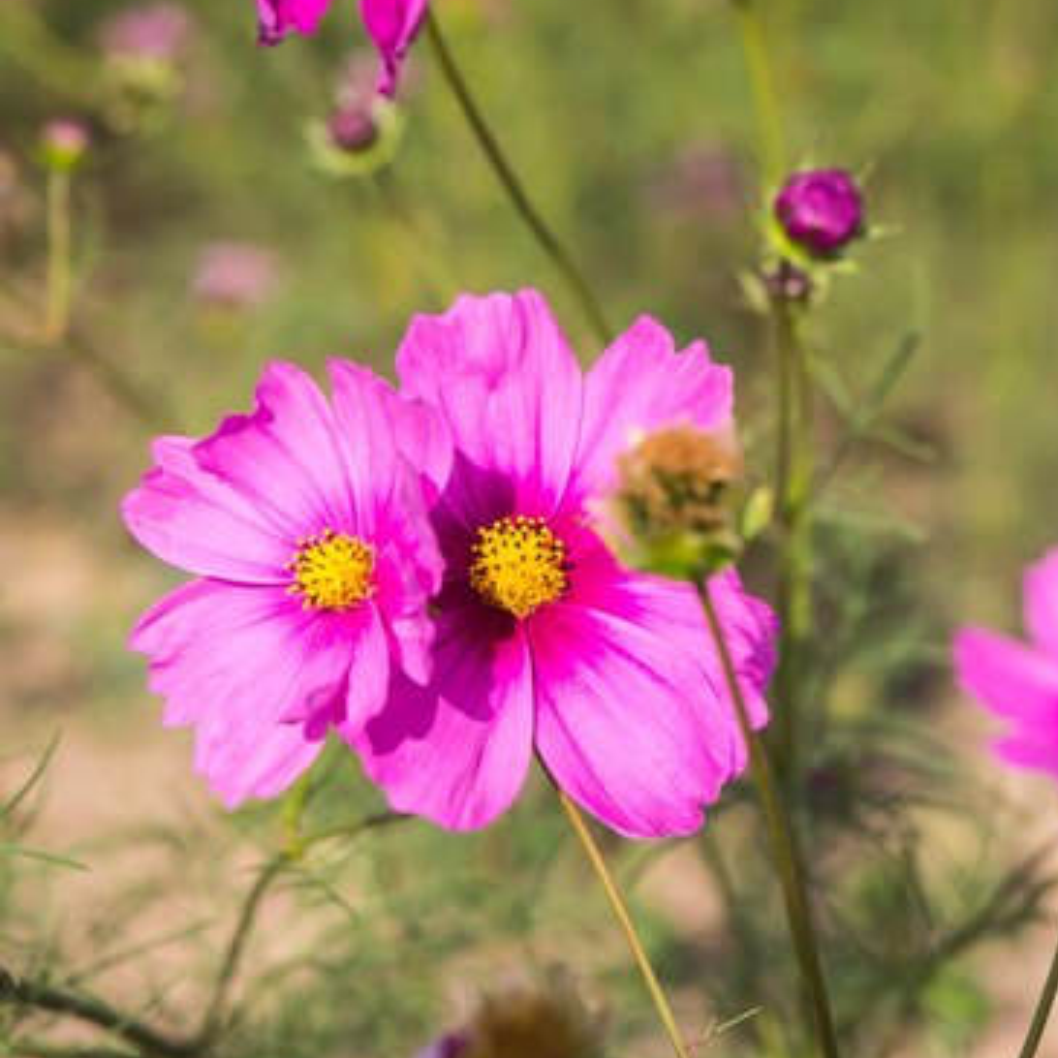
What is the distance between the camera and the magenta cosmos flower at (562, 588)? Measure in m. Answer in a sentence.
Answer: Relative to the camera, the magenta cosmos flower at (562, 588) sits at a depth of 0.355 m.
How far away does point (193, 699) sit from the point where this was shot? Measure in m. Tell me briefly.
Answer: The camera depth at point (193, 699) is 0.331 m.
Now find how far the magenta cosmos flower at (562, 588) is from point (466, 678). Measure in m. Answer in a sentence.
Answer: Measured point to point, point (466, 678) and the magenta cosmos flower at (562, 588) are 0.022 m apart.
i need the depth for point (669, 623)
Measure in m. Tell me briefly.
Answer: Point (669, 623) sits 0.345 m from the camera.
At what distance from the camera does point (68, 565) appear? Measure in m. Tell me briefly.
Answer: In camera coordinates, point (68, 565) has a depth of 0.840 m.
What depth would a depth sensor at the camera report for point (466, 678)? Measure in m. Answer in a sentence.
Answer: From the viewpoint of this photo, point (466, 678) is 0.341 m away.
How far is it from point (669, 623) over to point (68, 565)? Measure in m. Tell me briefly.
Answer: The Euclidean distance from point (669, 623) to point (68, 565) measures 0.544 m.
